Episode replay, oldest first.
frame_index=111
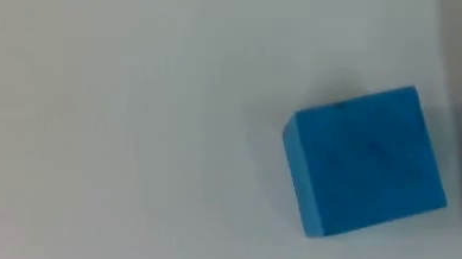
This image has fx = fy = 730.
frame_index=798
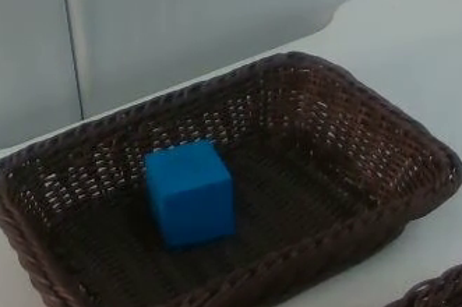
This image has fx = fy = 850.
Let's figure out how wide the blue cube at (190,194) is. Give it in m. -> roughly 0.058 meters
